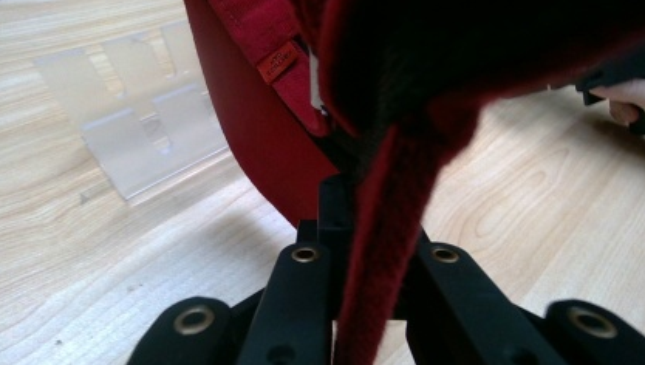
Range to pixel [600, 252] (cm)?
about 29.3 centimetres

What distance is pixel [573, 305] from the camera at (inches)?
about 2.4 inches

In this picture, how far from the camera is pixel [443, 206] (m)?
about 0.313 metres

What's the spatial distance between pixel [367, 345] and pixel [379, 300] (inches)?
about 0.5 inches

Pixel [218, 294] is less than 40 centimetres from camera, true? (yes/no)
yes

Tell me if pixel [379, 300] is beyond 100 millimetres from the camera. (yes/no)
no

